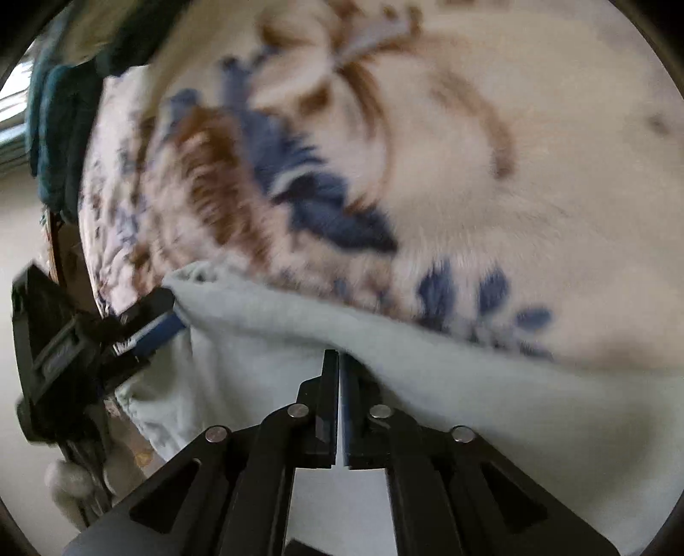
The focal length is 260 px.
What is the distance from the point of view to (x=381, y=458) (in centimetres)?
5.6

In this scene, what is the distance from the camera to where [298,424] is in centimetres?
6.4

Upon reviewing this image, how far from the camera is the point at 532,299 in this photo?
0.100 meters

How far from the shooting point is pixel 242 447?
2.22 inches

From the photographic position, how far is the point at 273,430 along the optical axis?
0.059 meters

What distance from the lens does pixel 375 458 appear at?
0.057 metres

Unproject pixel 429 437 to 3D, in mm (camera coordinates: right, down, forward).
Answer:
(24, 39, 59)

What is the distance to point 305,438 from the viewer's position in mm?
63

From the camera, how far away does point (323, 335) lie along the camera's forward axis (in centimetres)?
10.6

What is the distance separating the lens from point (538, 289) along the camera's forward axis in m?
0.097
